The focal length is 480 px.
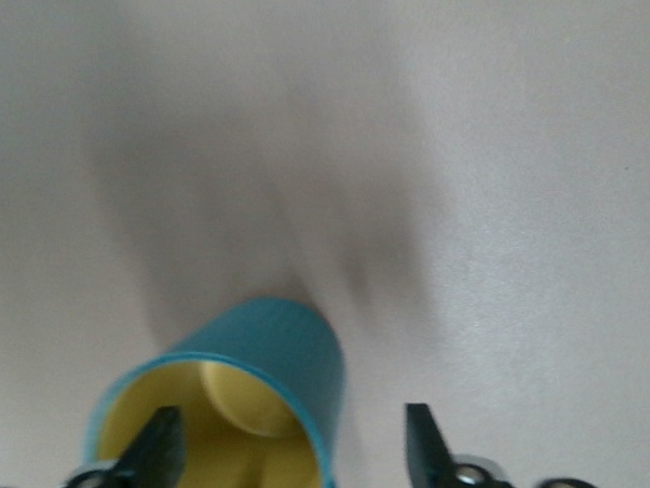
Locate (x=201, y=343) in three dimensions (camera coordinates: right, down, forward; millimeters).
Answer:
(-42, 34, 163)

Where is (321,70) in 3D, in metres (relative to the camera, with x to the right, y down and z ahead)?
(-0.002, -0.082, 0.229)

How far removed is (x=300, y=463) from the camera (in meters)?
0.211

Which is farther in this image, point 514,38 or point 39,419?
point 39,419

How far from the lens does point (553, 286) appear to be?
8.78 inches

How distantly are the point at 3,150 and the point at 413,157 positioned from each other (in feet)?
0.703

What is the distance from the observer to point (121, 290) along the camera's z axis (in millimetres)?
252

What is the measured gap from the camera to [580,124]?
0.215m

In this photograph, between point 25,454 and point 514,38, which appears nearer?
point 514,38

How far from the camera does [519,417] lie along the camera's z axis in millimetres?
231

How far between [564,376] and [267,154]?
177mm

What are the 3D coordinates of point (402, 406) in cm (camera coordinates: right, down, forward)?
(3.8, 8.0, 23.8)

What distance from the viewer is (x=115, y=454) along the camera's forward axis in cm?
16.2

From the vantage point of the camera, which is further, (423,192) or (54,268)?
(54,268)

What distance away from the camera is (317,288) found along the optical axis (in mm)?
238

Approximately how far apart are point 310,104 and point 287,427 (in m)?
0.158

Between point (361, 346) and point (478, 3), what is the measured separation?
16.9 centimetres

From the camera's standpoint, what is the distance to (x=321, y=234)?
0.235 meters

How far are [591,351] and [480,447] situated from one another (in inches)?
2.75

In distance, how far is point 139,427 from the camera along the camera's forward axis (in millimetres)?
178

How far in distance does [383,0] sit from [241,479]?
22.2cm

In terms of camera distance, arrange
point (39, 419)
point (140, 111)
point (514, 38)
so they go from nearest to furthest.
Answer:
point (514, 38), point (140, 111), point (39, 419)

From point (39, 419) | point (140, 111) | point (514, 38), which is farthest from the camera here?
point (39, 419)
